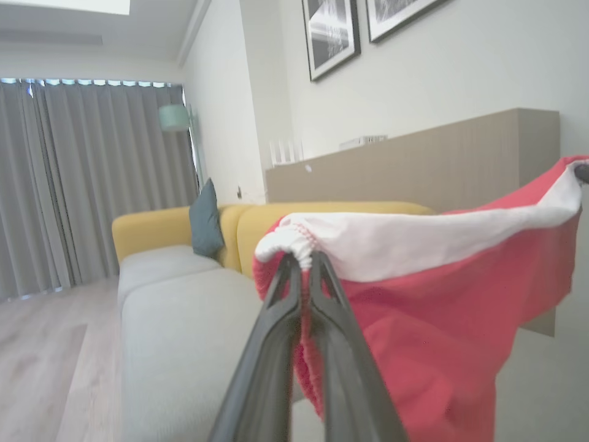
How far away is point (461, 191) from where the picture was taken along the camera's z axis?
84.8 centimetres

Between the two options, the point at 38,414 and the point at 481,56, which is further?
the point at 38,414

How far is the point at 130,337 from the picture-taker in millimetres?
966

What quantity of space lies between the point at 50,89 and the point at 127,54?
85.5 cm

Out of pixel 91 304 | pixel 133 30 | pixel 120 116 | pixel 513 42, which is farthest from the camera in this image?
pixel 120 116

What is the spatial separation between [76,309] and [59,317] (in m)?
0.131

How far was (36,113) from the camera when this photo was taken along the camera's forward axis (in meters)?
2.996

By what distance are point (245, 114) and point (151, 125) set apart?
1.929m

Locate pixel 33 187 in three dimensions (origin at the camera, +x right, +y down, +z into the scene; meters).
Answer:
(-2.589, -0.333, 2.978)

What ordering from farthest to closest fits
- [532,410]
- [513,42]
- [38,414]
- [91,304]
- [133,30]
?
1. [133,30]
2. [91,304]
3. [38,414]
4. [513,42]
5. [532,410]

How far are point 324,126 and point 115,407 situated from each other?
1720mm

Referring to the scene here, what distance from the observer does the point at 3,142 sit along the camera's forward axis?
112.43 inches

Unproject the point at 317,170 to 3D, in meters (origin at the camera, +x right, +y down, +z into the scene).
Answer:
(0.115, -0.246, 1.490)

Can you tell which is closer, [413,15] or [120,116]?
[413,15]

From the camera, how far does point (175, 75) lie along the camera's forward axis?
11.855 feet

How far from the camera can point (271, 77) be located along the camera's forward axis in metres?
2.068

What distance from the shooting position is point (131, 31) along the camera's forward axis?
117.19 inches

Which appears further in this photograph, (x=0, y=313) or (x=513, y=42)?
(x=0, y=313)

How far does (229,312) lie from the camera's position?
1000 millimetres

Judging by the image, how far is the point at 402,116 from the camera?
1.323 metres

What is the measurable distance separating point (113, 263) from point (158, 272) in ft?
6.716

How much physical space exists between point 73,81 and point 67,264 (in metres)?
1.913

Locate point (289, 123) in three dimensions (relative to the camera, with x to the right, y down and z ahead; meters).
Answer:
(-0.029, -0.679, 2.129)
